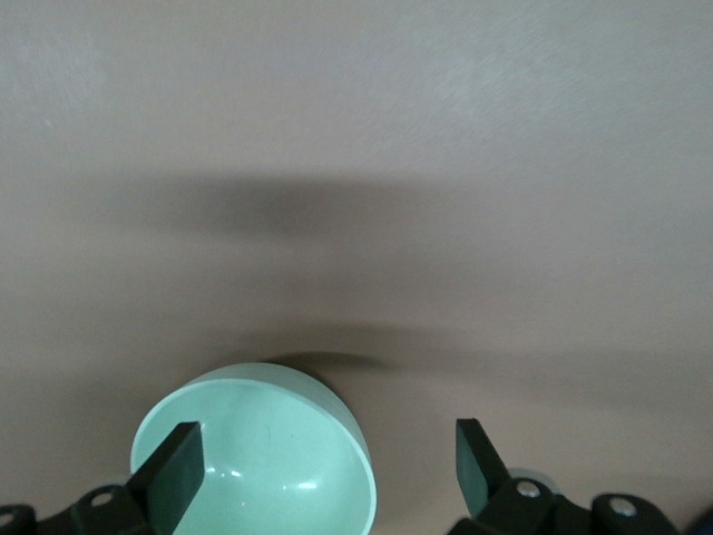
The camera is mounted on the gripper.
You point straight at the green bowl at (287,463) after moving 3.4 centimeters to the left and 7.8 centimeters down.
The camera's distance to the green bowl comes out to 27.6 centimeters.
